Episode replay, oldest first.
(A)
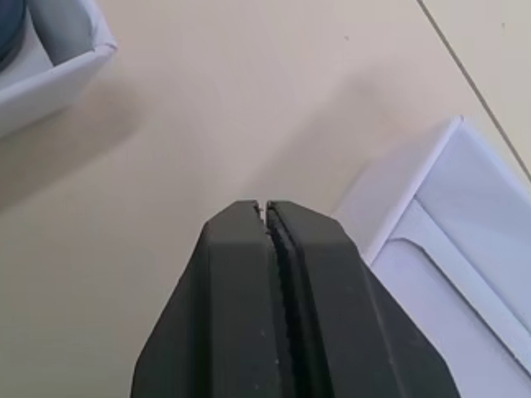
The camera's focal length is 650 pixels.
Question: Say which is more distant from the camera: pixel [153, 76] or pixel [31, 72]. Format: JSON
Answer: {"value": "pixel [153, 76]"}

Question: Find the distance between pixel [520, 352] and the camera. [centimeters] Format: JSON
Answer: {"value_cm": 19}

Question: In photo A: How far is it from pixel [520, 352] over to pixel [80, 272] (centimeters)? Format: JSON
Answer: {"value_cm": 13}

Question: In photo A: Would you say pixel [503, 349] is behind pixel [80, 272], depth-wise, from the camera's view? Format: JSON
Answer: {"value": true}

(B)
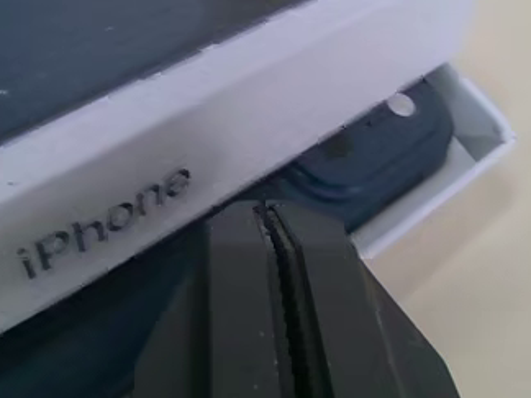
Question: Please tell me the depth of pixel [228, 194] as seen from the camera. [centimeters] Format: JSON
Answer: {"value_cm": 11}

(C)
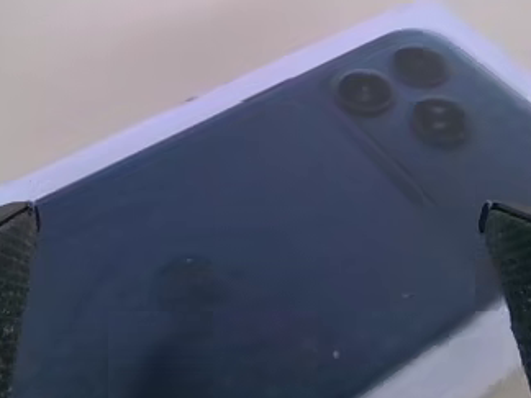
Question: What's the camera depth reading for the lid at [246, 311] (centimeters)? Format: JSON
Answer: {"value_cm": 13}

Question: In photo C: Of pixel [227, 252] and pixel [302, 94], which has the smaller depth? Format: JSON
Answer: {"value": "pixel [227, 252]"}

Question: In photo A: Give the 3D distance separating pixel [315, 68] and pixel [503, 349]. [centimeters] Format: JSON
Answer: {"value_cm": 10}

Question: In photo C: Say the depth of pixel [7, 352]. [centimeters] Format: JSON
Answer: {"value_cm": 8}

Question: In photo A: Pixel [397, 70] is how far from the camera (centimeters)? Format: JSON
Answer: {"value_cm": 21}

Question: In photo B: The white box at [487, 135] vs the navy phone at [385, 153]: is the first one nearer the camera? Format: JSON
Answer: {"value": false}

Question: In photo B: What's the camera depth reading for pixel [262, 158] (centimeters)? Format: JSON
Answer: {"value_cm": 11}

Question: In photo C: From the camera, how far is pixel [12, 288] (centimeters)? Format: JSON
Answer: {"value_cm": 9}

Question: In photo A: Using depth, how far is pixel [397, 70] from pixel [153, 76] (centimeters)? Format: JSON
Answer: {"value_cm": 9}

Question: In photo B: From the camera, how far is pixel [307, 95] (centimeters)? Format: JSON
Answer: {"value_cm": 11}

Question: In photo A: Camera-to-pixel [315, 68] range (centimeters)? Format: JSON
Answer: {"value_cm": 19}

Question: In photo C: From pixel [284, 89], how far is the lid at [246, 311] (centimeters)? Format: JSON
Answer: {"value_cm": 6}

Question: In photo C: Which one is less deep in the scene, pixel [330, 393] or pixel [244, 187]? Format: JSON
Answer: {"value": "pixel [330, 393]"}

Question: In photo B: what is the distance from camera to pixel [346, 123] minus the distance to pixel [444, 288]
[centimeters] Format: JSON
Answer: {"value_cm": -3}

